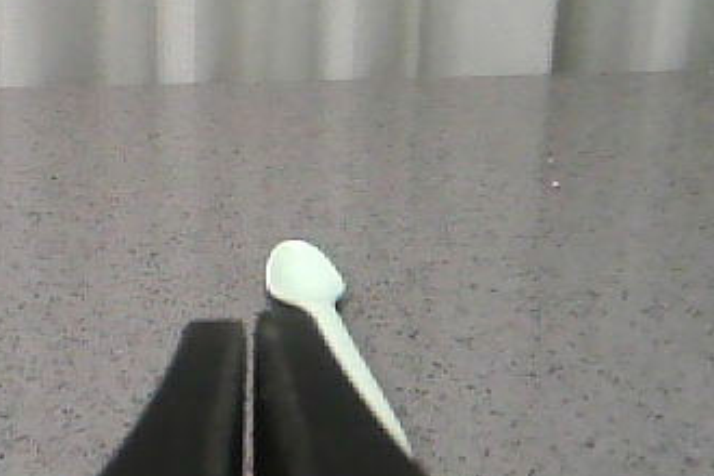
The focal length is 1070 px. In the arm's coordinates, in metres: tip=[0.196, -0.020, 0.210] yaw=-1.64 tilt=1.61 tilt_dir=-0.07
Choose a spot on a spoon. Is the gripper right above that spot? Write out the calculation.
Spoon: at (301, 275)
Going straight down, the gripper lands: below the picture
Error right in the picture ≈ 0.033 m
Error up in the picture ≈ 0.295 m
Picture right, in the arm's axes = (cos(yaw), sin(yaw)) = (cos(-1.64), sin(-1.64)) = (-0.069, -0.998)
Picture up, in the arm's axes = (-sin(yaw), cos(yaw)) = (0.998, -0.069)
Move = error right × picture right + error up × picture up = 0.033 × (-0.069, -0.998) + 0.295 × (0.998, -0.069) = (0.292, -0.053) m
New position = tip + move = (0.196, -0.020) + (0.292, -0.053) = (0.488, -0.073) m
Distance to move = √(0.292² + (-0.053)²) = 0.297 m
Lined up (within 0.02 m)? 0.297 ≥ 0.02, so no
